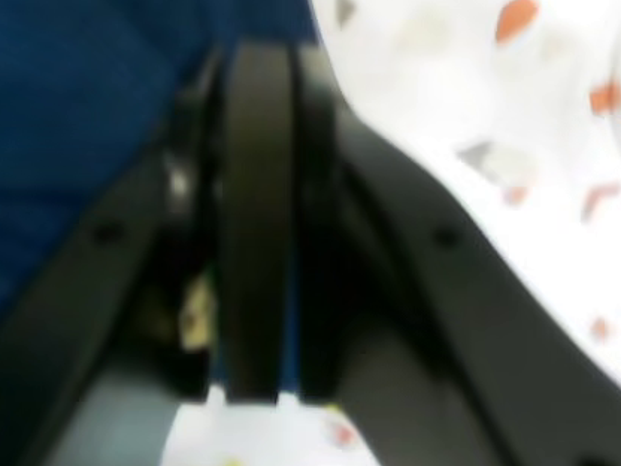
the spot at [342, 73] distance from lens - 17.0 centimetres
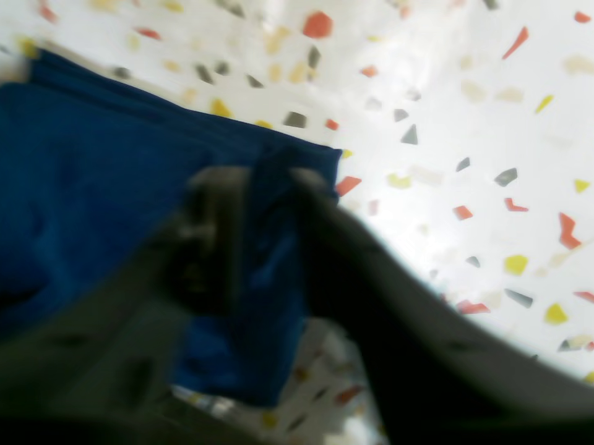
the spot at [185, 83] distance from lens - 18.7 centimetres
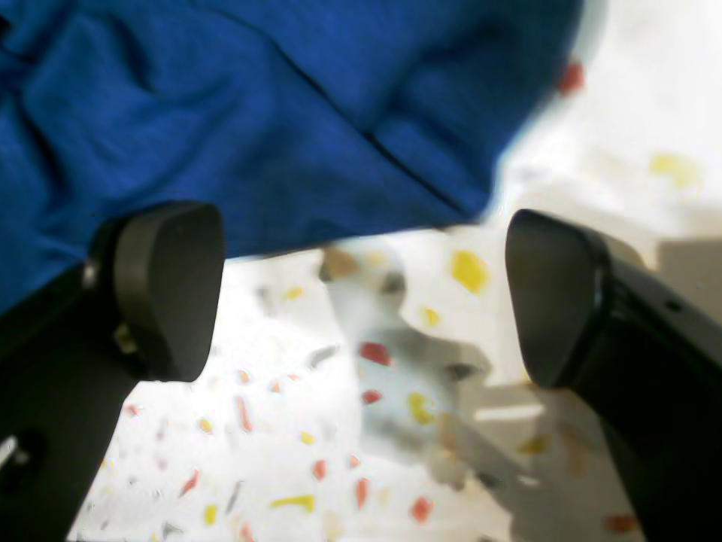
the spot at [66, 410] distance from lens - 6.4 centimetres
